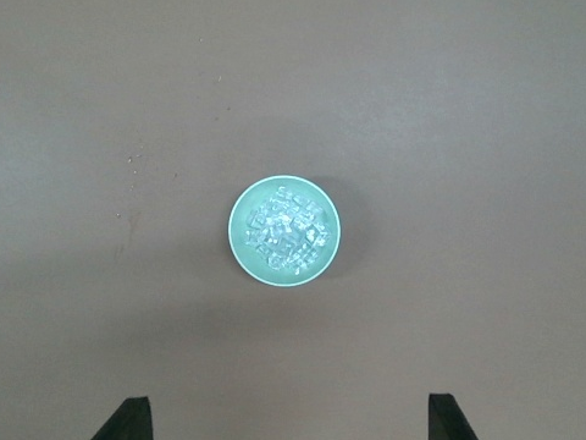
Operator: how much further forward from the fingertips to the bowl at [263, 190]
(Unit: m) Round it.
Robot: 0.43 m
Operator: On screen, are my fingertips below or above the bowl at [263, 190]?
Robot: below
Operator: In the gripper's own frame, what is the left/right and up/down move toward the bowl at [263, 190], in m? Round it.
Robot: left 0.06 m; up 0.06 m
